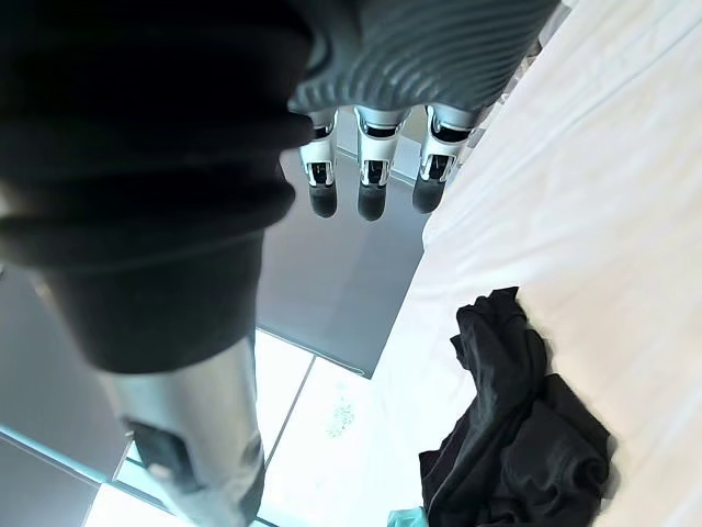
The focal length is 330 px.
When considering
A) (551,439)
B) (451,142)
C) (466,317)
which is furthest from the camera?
(466,317)

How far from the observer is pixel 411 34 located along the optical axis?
2.54 inches

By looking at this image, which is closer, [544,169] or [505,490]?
[505,490]

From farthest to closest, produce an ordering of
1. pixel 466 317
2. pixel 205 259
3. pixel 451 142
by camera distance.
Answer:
pixel 466 317
pixel 451 142
pixel 205 259

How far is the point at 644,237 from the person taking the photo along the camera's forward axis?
9.50 inches

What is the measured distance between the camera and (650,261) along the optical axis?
227mm

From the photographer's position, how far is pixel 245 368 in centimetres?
7.0

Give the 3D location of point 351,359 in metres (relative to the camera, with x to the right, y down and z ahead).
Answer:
(0.051, 0.455, 1.819)

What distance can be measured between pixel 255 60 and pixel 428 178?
121mm

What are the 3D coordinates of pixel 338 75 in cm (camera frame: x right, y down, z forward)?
(-0.1, -4.3, 7.1)

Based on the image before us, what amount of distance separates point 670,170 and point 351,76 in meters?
0.295

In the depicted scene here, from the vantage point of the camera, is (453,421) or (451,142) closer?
(451,142)

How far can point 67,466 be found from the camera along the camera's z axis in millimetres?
1691

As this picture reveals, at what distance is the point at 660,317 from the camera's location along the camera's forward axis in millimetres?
204

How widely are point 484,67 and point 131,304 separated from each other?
87 mm

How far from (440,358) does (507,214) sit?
271mm

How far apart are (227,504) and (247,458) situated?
0.011 m

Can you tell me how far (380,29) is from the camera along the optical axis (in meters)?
0.062

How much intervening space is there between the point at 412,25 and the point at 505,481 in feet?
1.012

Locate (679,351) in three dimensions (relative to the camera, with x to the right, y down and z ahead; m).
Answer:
(0.190, 0.042, 0.184)

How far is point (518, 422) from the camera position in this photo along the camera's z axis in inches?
10.77

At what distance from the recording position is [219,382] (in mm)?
65
